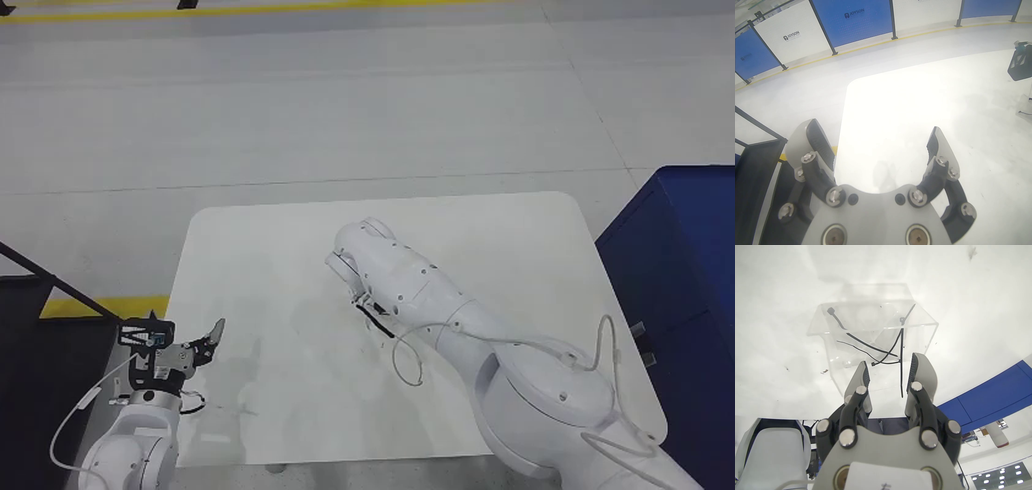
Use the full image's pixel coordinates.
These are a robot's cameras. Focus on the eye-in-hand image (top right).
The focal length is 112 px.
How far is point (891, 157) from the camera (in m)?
0.246
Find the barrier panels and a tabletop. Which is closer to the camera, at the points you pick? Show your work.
Barrier panels: at (855, 20), depth ~ 218.7 cm
Tabletop: at (897, 104), depth ~ 33.9 cm
Comparison: 33.9 < 218.7
Closer: tabletop
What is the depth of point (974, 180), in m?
0.188
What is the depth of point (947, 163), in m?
0.083
